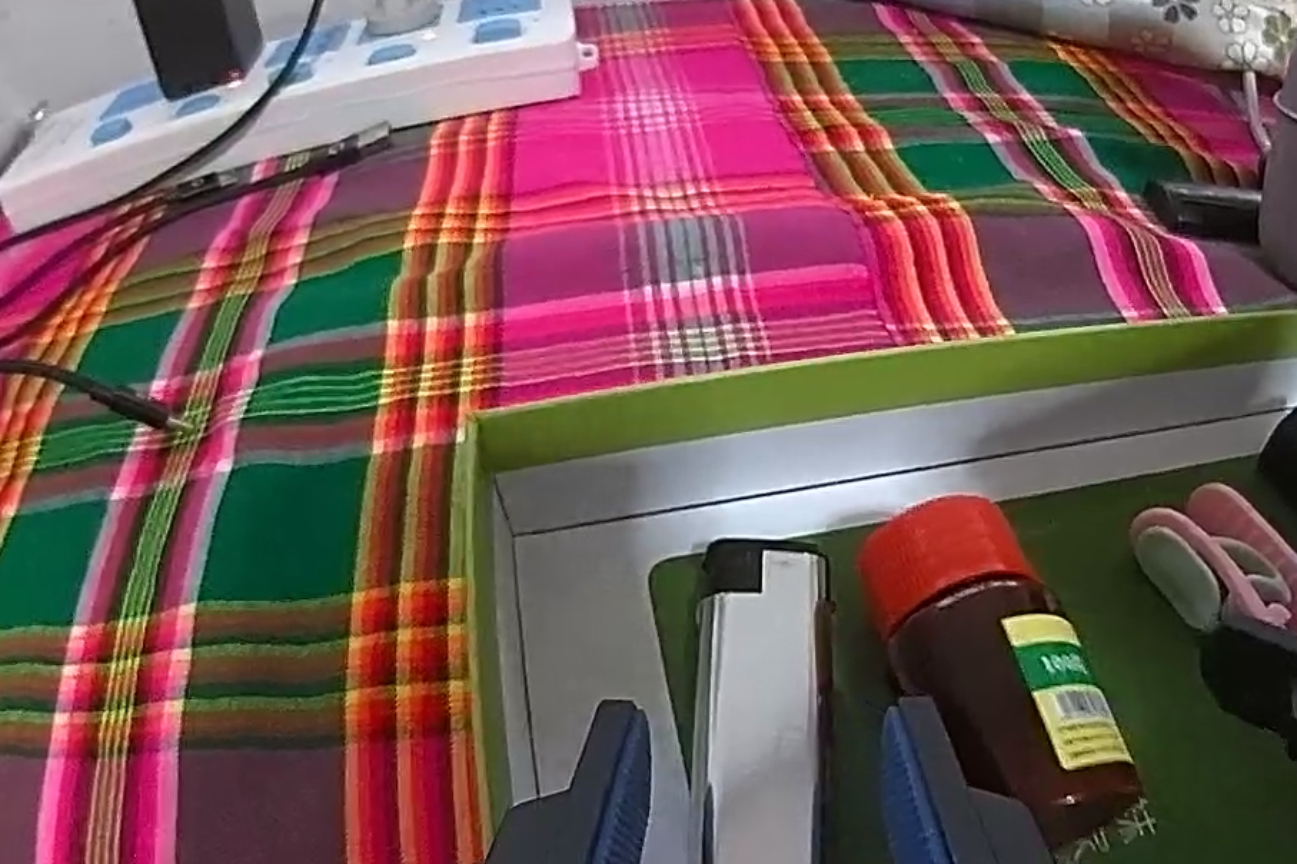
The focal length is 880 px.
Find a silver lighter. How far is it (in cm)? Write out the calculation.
Location: (762, 754)
Edge pixels: (688, 763), (827, 763)
Apparent size = 827 - 688 = 139 px
True size: about 2.2 cm
Distance from the camera = focal length * true size / apparent size = 880 * 2.2 / 139 = 13.9 cm
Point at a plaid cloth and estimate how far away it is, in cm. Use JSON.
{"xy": [216, 527], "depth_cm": 16.9}
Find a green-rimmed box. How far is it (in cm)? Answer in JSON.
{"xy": [476, 612], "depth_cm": 12.2}
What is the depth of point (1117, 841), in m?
0.133
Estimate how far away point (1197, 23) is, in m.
0.326
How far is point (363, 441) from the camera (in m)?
0.187
